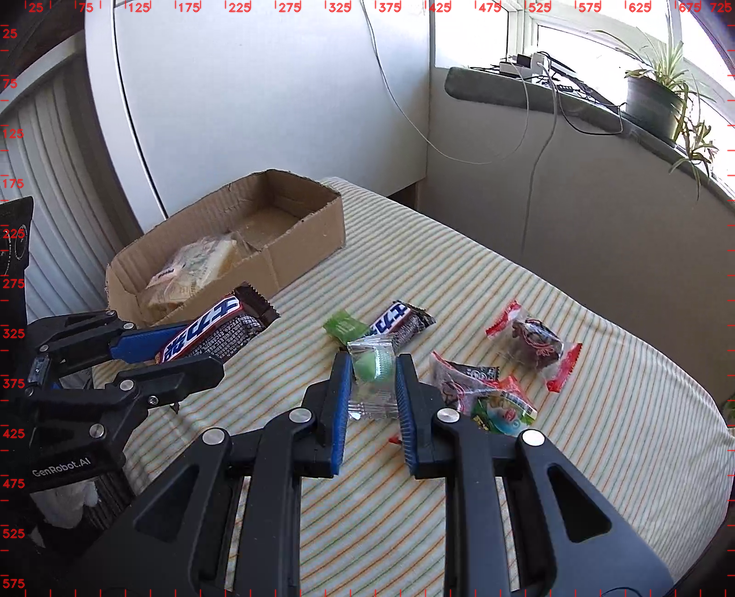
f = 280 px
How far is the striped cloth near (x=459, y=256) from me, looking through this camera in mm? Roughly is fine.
~296 millimetres
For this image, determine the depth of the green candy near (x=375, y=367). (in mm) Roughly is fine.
~113 millimetres
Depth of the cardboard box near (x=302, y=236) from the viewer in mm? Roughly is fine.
~254 millimetres
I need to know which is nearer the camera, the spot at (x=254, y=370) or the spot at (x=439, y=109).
The spot at (x=254, y=370)
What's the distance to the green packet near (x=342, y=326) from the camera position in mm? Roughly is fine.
~232 millimetres
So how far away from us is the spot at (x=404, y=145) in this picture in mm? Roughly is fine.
~596 millimetres
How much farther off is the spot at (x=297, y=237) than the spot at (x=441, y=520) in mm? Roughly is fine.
~118 millimetres
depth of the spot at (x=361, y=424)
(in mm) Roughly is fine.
~183 millimetres
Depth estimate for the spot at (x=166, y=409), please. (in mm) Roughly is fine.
~179 millimetres
